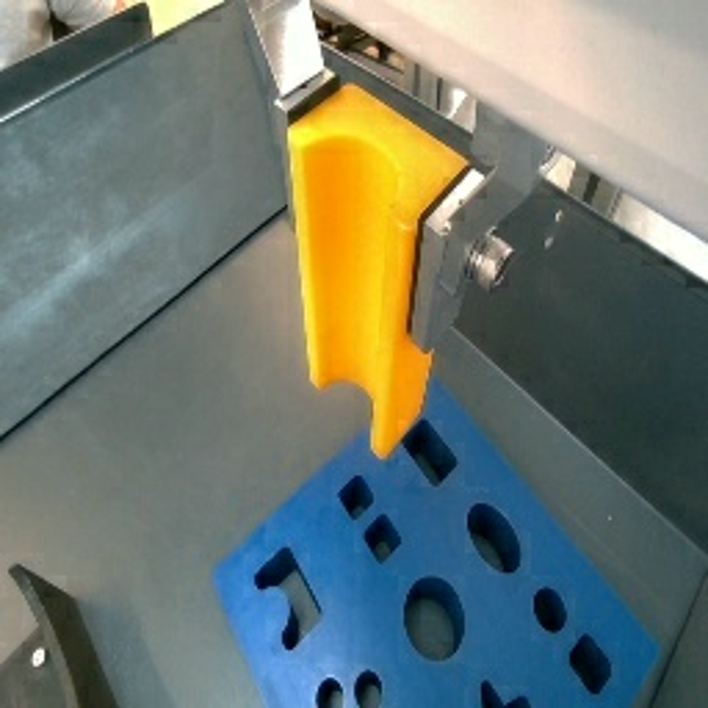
Question: Estimate the distance between the camera and the point at <29, 548>. Tell me briefly.
Answer: Somewhere near 39.6 centimeters.

Question: Find the difference in distance from the camera, the point at <84, 186> versus the point at <684, 405>. Tell me briefly.
Answer: About 15.6 centimeters further away.

Question: What's the straight distance from the point at <84, 186> over to the point at <482, 482>? Tell me briefly.
Answer: That's roughly 48.4 centimeters.

Question: Based on this photo, what's the distance between the point at <29, 548> and the point at <170, 421>? Tell me briefly.
Answer: The distance is about 14.7 centimeters.

Question: The point at <546, 515> is how far from the camera? Tell me briefly.
Answer: I'd estimate 33.6 centimeters.

Question: depth check: the point at <170, 421> vs the point at <482, 482>, which is farther
Tell me briefly.
Answer: The more distant is the point at <170, 421>.

Question: The point at <662, 546> is less than 20 centimeters from camera, true? Answer yes or no.
Answer: No.

